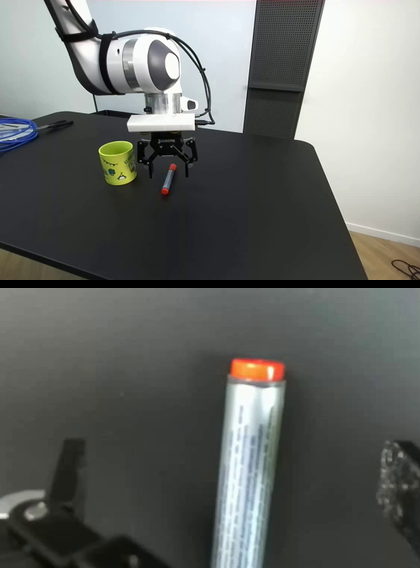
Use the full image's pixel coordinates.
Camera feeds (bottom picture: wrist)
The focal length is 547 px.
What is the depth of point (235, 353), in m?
0.19
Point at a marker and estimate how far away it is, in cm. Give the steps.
Location: (249, 467)
Opposite edges: (219, 468), (276, 473)
Span in the image = √((276 − 219)² + (473 − 468)²) = 57 px
True span ≈ 1.8 cm
Depth = focal length × true span ÷ span in the image = 547 × 1.8 ÷ 57 = 17.3 cm
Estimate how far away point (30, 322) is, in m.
0.19
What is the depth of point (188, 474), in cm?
19.9
